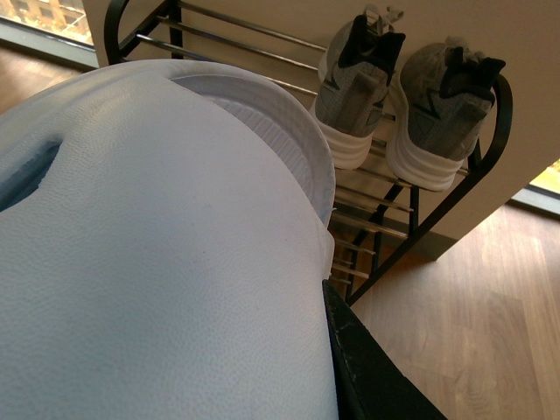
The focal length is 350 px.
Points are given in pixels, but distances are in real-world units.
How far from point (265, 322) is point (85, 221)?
0.126ft

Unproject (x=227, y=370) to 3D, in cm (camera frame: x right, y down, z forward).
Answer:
(-0.9, 2.7, 5.9)

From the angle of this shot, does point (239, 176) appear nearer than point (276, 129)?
Yes

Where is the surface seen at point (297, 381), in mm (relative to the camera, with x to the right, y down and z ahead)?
(3, 30, 62)

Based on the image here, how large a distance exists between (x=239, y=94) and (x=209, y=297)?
7.6 centimetres

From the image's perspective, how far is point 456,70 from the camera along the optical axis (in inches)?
13.28

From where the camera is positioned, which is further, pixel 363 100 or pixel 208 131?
pixel 363 100

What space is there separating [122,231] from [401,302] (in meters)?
0.86

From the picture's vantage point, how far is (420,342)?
0.79 meters

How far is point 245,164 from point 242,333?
0.04 m

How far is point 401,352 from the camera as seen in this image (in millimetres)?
767

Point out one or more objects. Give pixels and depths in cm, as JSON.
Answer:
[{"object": "pale-blue slide", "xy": [157, 246], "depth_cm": 6.5}]

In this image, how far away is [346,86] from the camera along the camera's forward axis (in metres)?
0.34

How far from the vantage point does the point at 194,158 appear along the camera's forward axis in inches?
2.98

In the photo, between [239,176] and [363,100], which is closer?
[239,176]

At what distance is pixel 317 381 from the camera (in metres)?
0.07

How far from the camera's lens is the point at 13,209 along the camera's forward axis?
0.208 feet

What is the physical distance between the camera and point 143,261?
0.06 meters
